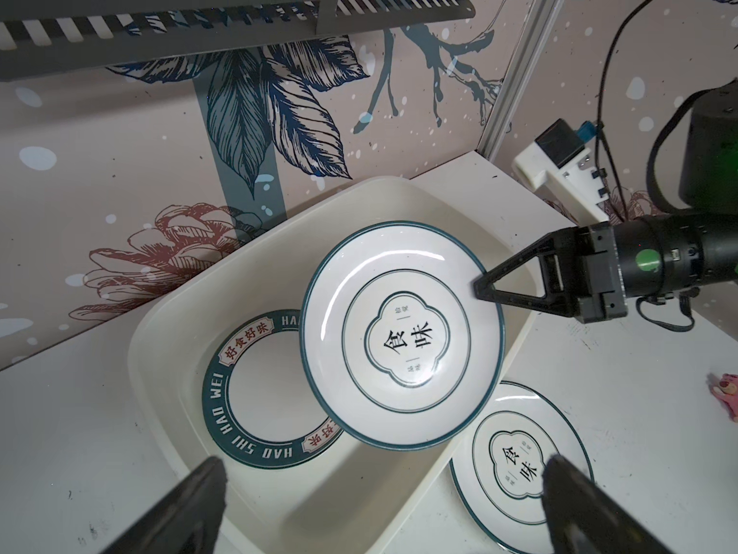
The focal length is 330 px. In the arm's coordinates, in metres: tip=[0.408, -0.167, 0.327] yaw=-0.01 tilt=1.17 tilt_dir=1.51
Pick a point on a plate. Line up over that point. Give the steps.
Plate: at (402, 340)
Spot straight below the gripper: (339, 548)
Offset right in the picture ≈ 0.039 m
Offset up in the picture ≈ 0.127 m
Picture right, in the arm's axes = (cos(yaw), sin(yaw)) = (cos(-0.01), sin(-0.01)) = (1.000, -0.010)
Picture up, in the arm's axes = (-sin(yaw), cos(yaw)) = (0.010, 1.000)
Move = offset right × picture right + offset up × picture up = 0.039 × (1.000, -0.010) + 0.127 × (0.010, 1.000) = (0.040, 0.127) m
New position = tip + move = (0.408, -0.167) + (0.040, 0.127) = (0.448, -0.040) m
Distance to move = √(0.040² + 0.127²) = 0.133 m
Lined up before moving (within 0.02 m)? 0.133 ≥ 0.02, so no
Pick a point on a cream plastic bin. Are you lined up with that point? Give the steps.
Cream plastic bin: at (312, 519)
Spot straight below the gripper: (339, 548)
Offset right in the picture ≈ -0.029 m
Offset up in the picture ≈ 0.023 m
Picture right, in the arm's axes = (cos(yaw), sin(yaw)) = (cos(-0.01), sin(-0.01)) = (1.000, -0.010)
Picture up, in the arm's axes = (-sin(yaw), cos(yaw)) = (0.010, 1.000)
Move = offset right × picture right + offset up × picture up = -0.029 × (1.000, -0.010) + 0.023 × (0.010, 1.000) = (-0.029, 0.023) m
New position = tip + move = (0.408, -0.167) + (-0.029, 0.023) = (0.379, -0.144) m
Distance to move = √((-0.029)² + 0.023²) = 0.037 m
Lined up (within 0.02 m)? 0.037 ≥ 0.02, so no
